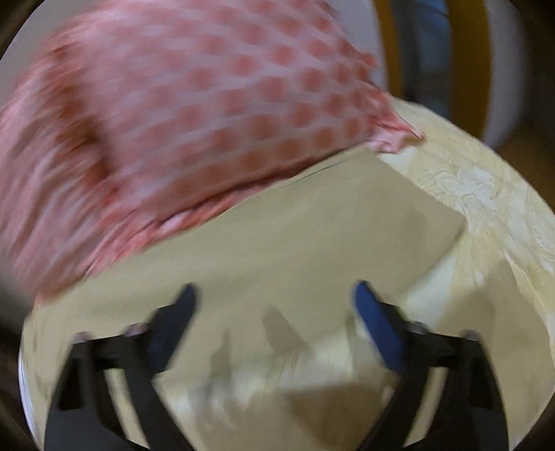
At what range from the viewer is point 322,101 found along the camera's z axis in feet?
0.67

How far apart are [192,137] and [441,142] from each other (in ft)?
1.09

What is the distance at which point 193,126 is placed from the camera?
7.75 inches

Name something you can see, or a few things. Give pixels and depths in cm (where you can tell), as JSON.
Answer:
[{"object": "pants", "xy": [312, 236], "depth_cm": 20.6}, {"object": "pale yellow patterned bedspread", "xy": [487, 208]}]

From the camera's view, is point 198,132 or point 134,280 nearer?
point 198,132

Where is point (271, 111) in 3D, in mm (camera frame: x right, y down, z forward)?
(-6, -117, 200)

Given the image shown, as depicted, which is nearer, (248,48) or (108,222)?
(248,48)

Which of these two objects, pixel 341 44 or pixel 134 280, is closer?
pixel 341 44

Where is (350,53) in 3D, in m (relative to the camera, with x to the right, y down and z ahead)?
(0.086, -0.200, 0.183)

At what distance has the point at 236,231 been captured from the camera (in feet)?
0.78

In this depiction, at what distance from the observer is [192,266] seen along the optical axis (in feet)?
0.74

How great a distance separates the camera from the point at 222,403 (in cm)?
12.4

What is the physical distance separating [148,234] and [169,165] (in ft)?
0.36

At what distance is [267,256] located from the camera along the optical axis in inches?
8.14

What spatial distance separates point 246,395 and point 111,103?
339 mm

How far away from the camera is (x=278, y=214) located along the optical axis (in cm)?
23.7

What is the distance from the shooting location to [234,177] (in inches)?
9.61

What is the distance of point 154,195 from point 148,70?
0.16 meters
